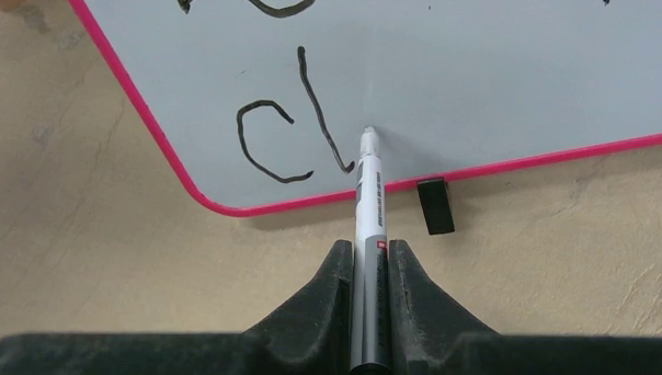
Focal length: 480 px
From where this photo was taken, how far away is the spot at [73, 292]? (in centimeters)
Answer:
It's about 29.7 centimeters away.
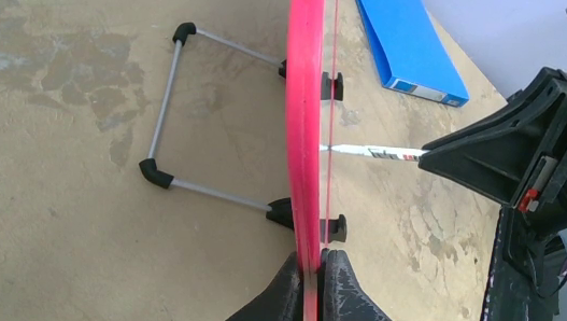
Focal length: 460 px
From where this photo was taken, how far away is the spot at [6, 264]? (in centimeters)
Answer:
It's about 27.3 centimeters away.
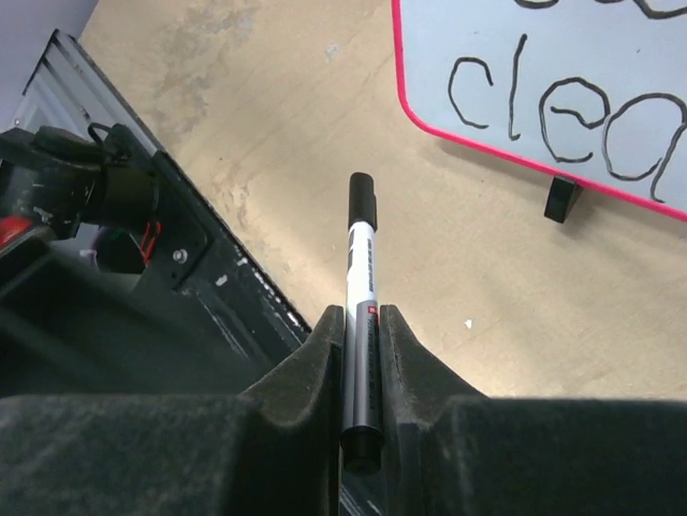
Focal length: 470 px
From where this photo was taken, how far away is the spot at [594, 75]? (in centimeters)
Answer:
It's about 22.0 centimeters away.
